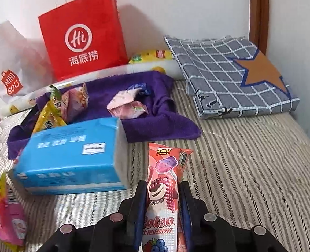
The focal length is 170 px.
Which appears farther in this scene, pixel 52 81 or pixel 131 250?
pixel 52 81

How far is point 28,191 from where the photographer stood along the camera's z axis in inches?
7.66

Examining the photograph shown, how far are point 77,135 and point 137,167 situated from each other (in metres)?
0.090

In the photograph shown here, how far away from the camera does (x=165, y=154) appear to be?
4.85 inches

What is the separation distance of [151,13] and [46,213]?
57.4 cm

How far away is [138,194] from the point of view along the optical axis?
9.5cm

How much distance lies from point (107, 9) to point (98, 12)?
0.94 inches

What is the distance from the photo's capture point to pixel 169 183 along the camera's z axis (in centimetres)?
10.2

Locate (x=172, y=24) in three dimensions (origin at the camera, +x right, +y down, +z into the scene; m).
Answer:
(0.055, -0.339, 0.474)

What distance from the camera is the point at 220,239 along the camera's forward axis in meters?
0.055

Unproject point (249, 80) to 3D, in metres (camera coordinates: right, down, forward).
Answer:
(0.216, -0.112, 0.328)

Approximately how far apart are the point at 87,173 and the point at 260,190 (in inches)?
8.16

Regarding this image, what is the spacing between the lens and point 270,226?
0.126 m

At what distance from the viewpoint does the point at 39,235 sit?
0.454ft

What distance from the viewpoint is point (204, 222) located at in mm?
68

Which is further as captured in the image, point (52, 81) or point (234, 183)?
point (52, 81)

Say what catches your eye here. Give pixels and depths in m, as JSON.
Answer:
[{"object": "blue tissue pack", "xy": [71, 157], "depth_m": 0.163}, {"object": "long pink Lotso lollipop packet", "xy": [164, 203], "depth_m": 0.091}, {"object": "folded checked cloth", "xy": [230, 74], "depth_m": 0.344}]

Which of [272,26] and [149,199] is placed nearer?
[149,199]
